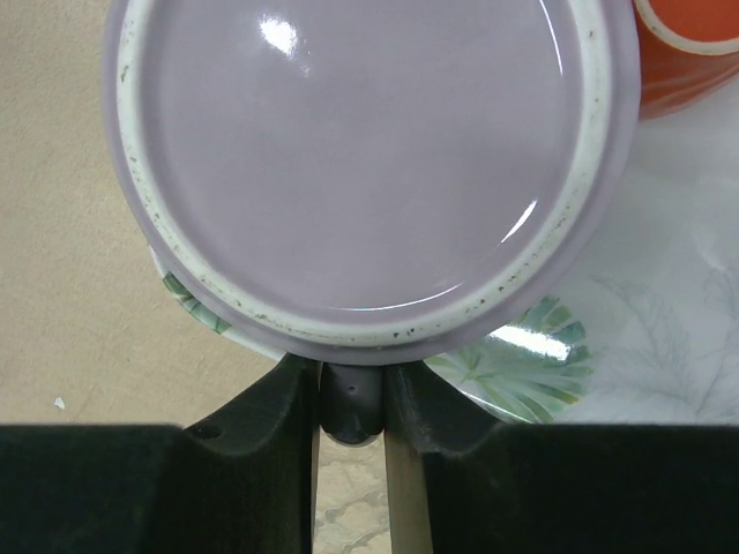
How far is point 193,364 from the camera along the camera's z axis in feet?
0.696

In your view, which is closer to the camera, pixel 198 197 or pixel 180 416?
pixel 198 197

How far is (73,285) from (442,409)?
0.185 metres

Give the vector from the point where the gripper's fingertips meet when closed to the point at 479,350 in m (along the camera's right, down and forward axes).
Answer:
(0.047, 0.010, 0.043)

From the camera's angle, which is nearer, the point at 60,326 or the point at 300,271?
the point at 300,271

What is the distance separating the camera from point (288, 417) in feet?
0.267

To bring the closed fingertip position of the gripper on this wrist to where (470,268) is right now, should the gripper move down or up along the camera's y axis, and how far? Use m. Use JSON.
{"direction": "up", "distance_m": 0.019}

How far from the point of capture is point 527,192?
0.303 ft

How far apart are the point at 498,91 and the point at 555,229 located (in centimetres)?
2.7

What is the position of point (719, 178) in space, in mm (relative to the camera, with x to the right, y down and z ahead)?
(115, -32, 166)

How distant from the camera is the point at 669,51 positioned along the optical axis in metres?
0.111

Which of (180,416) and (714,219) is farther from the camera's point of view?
(180,416)

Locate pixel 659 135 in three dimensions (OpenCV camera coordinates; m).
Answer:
(0.094, -0.046, 0.164)

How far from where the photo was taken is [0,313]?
21.5cm

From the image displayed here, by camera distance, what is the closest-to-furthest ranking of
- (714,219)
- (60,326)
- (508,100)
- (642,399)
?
1. (508,100)
2. (714,219)
3. (642,399)
4. (60,326)

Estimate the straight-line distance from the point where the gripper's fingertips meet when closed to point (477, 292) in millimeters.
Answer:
61

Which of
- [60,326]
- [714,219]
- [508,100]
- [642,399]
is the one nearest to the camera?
[508,100]

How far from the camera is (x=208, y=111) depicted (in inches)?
3.78

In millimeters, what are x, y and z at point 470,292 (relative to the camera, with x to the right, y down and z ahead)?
(19, 3, 96)

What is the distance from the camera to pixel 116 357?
0.706 ft

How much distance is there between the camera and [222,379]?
213 mm

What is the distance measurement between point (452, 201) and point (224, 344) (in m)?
0.143

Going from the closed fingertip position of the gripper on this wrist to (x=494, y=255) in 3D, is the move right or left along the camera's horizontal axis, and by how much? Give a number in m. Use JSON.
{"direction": "right", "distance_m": 0.029}

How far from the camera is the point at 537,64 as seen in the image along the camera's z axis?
0.088m

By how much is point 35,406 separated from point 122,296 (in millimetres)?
77

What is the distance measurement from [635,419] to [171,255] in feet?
0.588

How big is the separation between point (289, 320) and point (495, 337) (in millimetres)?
111
